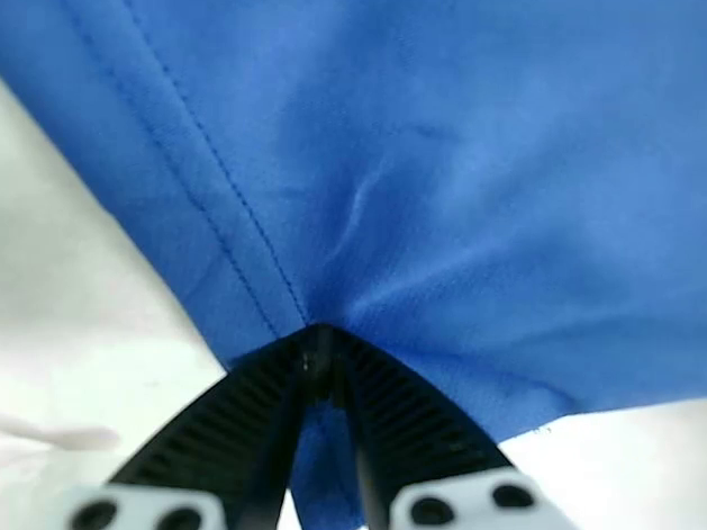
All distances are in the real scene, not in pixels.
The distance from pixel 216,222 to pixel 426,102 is 48 mm.
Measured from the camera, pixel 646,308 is 128 mm away.
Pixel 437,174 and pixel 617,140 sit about 40 mm from each other.
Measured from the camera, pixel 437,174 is 106 mm away.
